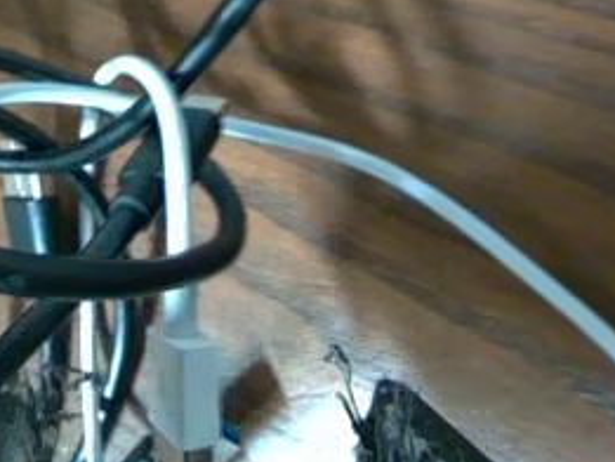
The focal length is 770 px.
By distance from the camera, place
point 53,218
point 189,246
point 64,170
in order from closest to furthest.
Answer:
point 189,246
point 64,170
point 53,218

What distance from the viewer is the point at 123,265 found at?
0.281ft

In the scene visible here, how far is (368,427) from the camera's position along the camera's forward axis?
0.320 ft

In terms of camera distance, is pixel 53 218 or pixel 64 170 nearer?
pixel 64 170

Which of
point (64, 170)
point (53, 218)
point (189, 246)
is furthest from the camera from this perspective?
point (53, 218)

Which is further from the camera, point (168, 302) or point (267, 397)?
point (267, 397)

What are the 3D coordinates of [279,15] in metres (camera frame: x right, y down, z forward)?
(-0.006, -0.042, 0.148)

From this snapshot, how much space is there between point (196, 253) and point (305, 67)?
63mm

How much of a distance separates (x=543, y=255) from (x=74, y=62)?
0.104m

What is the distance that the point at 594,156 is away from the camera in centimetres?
13.0

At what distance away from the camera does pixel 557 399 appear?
130 millimetres

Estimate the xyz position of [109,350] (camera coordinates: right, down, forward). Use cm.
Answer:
(-4.0, 2.4, 15.3)

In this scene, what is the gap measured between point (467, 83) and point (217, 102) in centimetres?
4.4

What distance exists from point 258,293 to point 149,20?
0.205ft

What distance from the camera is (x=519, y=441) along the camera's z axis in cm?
13.2

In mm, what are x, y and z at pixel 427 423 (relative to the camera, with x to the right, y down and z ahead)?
(13, 21, 89)

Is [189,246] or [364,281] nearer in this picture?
[189,246]

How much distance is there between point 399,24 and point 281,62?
0.076 ft

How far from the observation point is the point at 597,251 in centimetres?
12.9

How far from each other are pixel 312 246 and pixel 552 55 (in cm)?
5.2

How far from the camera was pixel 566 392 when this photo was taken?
0.130m

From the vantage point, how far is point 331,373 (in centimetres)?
14.2

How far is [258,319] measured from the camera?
0.148 metres
